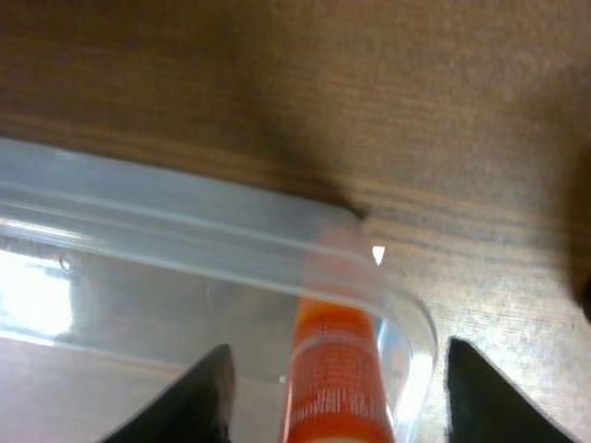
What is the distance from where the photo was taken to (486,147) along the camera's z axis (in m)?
0.18

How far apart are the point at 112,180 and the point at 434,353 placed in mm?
185

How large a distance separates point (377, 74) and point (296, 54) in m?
0.04

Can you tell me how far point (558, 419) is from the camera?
0.22 metres

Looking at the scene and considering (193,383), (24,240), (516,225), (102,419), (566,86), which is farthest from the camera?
(102,419)

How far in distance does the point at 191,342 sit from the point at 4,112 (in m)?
0.15

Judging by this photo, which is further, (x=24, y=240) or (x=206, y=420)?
(x=24, y=240)

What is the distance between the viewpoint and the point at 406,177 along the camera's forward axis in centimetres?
18.5

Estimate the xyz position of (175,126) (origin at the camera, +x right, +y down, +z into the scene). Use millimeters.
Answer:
(-56, -45, 191)

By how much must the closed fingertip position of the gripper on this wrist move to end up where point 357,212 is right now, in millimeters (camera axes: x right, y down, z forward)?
(24, -39, 99)

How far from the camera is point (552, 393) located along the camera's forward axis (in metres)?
0.21

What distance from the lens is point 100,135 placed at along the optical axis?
0.644 ft

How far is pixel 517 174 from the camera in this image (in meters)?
0.18

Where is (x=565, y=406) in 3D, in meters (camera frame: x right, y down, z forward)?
(0.154, 0.106, 0.216)

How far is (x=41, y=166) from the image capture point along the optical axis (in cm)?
20.1

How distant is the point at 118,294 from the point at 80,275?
0.88 inches

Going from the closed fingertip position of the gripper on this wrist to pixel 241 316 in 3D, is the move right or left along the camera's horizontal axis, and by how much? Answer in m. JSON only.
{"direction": "left", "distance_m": 0.035}

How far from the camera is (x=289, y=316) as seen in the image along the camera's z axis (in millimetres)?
215

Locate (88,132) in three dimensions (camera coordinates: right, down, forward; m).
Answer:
(-0.098, -0.042, 0.196)

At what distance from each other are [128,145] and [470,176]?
0.534 ft

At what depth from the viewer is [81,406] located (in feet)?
0.83

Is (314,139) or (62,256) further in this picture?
(62,256)

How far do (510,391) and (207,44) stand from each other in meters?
0.17

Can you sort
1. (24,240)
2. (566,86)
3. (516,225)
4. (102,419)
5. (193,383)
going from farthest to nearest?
(102,419), (24,240), (516,225), (566,86), (193,383)

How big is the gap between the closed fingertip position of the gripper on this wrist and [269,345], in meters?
0.13

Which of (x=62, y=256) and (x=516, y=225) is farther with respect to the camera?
(x=62, y=256)

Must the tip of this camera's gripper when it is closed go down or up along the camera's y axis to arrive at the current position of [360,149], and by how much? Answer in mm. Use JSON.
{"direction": "up", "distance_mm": 68}
